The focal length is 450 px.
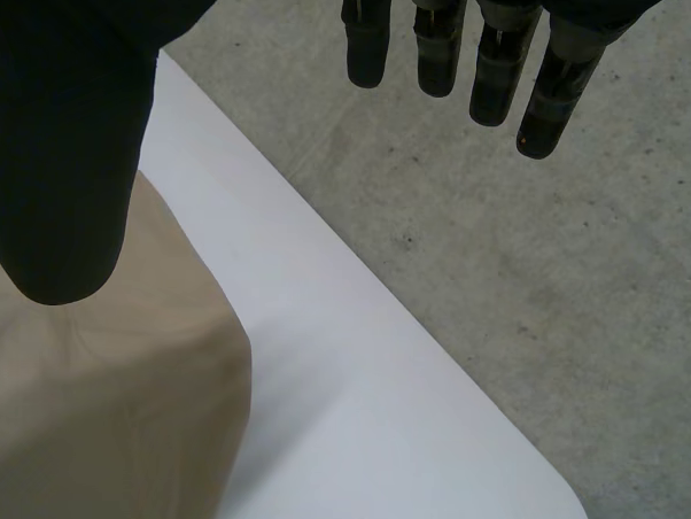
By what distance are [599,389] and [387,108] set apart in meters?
0.486

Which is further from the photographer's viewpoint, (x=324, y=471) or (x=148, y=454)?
(x=324, y=471)

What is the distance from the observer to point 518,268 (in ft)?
2.027

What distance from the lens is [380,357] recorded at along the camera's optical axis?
1.744 ft

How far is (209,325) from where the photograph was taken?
36.4 cm

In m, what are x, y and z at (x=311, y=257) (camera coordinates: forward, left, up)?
(0.600, 0.045, 0.002)

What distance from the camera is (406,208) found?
2.184 ft

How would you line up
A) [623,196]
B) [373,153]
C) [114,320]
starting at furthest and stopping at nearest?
1. [373,153]
2. [623,196]
3. [114,320]

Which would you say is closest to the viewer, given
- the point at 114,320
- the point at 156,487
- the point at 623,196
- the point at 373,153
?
the point at 156,487

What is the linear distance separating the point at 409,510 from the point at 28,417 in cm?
29.6

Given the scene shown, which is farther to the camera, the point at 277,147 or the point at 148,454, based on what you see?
the point at 277,147

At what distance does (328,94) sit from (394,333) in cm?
36.8

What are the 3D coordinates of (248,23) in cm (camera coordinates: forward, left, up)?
(71.5, 15.4, 37.6)

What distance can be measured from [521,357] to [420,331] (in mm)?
146

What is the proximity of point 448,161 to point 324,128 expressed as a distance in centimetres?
19.9

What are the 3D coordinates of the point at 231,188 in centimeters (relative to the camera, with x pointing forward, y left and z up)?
(58.9, 14.8, 9.2)

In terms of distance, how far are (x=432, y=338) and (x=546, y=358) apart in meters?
0.160

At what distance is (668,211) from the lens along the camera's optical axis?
53.8 centimetres

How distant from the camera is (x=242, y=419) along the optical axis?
331 millimetres

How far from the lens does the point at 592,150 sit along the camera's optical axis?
1.832ft

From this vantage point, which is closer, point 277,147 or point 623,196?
point 623,196

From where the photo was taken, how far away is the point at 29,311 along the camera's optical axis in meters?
0.278

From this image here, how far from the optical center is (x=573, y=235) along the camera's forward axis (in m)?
0.584
